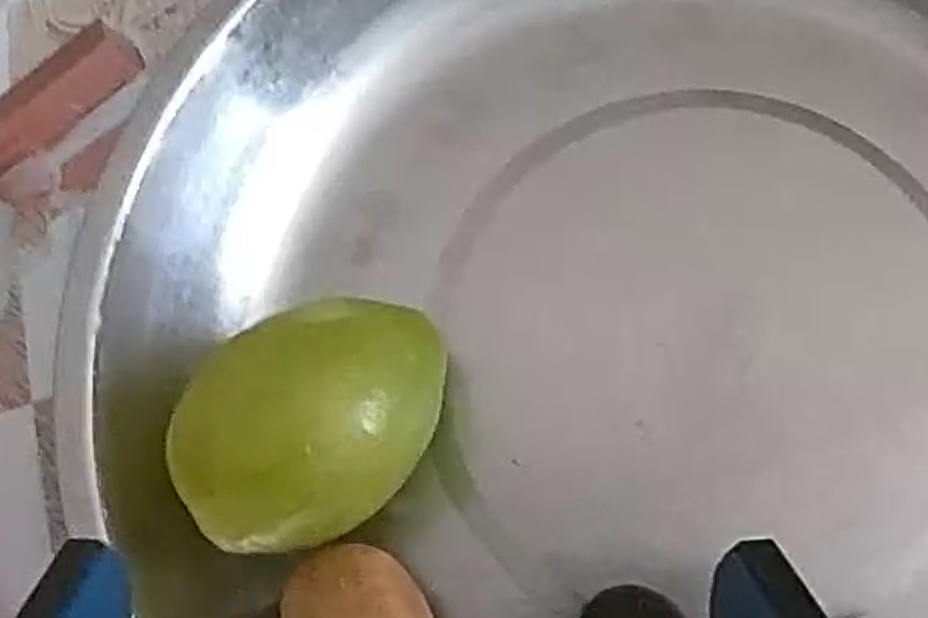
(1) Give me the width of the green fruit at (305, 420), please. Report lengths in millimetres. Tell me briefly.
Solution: Something like 51 mm.
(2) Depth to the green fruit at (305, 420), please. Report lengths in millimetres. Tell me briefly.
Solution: Estimated at 146 mm.
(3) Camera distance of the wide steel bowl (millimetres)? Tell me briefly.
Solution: 176 mm or so.
